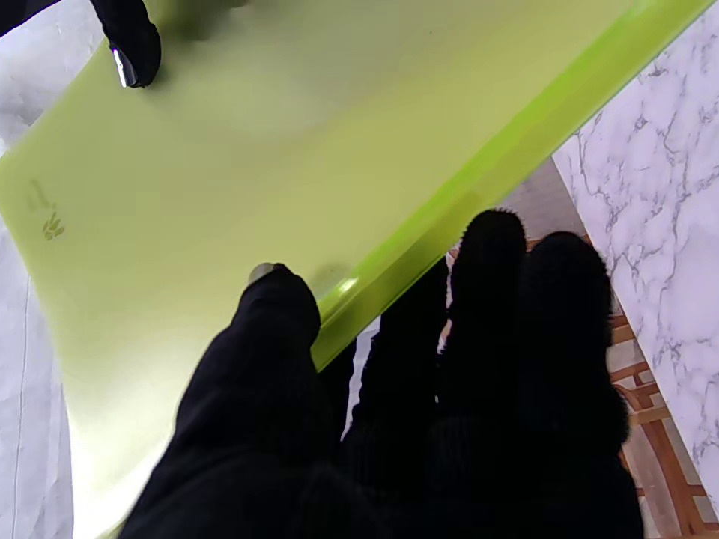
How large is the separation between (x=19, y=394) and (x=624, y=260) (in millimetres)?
821

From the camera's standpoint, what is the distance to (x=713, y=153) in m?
0.250

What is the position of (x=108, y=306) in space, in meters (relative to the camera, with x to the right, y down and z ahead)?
(-0.114, 0.017, 0.187)

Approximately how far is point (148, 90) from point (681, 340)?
0.411 meters

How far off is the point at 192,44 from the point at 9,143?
2.779ft

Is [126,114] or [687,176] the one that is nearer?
[126,114]

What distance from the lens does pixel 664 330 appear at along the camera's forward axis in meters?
0.340

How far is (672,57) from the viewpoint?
268mm

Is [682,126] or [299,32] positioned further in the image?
[682,126]

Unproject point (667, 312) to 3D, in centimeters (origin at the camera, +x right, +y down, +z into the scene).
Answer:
(25.5, 3.6, 33.1)

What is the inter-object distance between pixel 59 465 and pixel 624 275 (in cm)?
74.6

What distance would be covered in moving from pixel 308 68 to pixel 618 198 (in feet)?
1.024

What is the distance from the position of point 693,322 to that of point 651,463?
23.7cm

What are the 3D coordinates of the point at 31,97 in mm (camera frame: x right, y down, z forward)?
(-653, -341, 832)

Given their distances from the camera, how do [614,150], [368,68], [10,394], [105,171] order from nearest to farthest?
[368,68]
[105,171]
[614,150]
[10,394]

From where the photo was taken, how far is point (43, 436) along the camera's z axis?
58.2 centimetres

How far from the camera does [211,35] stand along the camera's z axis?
0.201 meters

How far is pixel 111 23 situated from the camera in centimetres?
18.6

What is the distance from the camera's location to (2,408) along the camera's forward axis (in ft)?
2.002

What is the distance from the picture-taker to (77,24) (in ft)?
2.690

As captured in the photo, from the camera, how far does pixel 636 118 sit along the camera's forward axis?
12.52 inches

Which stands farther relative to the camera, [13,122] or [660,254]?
[13,122]

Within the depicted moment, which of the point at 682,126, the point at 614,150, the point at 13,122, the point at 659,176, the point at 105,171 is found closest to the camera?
the point at 105,171
